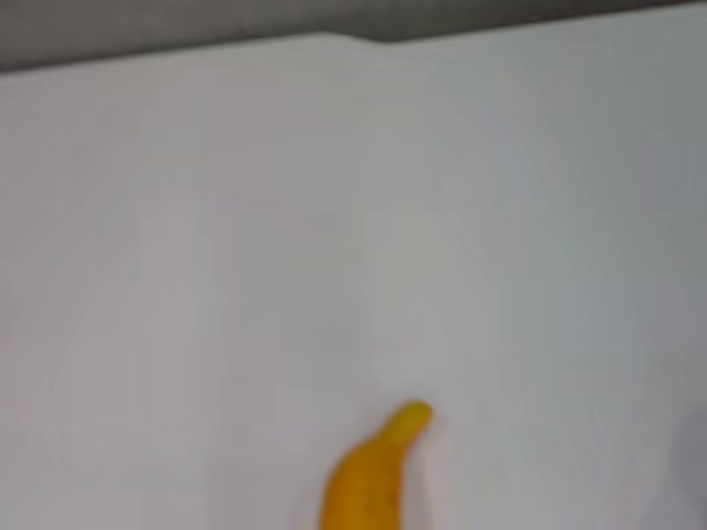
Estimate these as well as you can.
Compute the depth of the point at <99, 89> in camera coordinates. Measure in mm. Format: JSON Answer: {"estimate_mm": 498}
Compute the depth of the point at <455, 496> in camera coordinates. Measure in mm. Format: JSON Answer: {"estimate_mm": 325}
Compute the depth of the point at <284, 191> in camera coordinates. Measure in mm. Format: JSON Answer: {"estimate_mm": 440}
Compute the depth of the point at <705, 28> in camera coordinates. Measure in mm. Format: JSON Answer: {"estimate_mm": 523}
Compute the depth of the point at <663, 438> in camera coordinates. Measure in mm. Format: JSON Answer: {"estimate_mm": 339}
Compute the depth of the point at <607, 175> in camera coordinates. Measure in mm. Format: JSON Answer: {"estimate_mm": 440}
